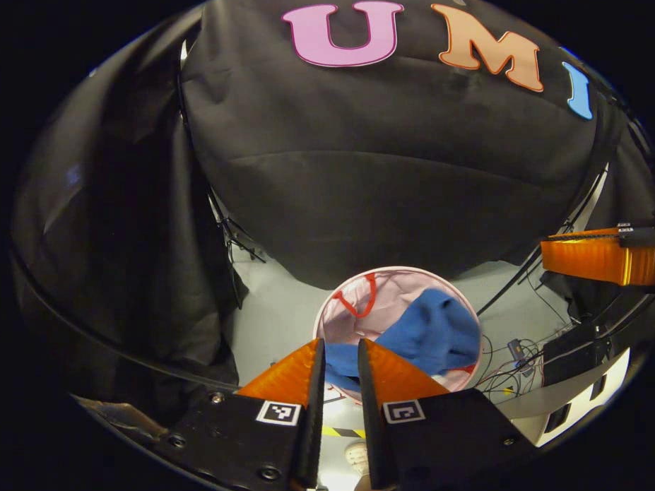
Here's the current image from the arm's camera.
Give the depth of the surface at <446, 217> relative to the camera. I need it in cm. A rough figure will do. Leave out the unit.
60

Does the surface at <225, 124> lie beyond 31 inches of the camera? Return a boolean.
false

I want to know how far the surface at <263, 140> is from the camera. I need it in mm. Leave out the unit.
549

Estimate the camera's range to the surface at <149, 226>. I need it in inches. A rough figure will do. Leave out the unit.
21

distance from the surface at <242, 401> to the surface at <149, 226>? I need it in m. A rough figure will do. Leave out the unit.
0.71

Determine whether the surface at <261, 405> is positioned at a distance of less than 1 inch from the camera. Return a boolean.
false

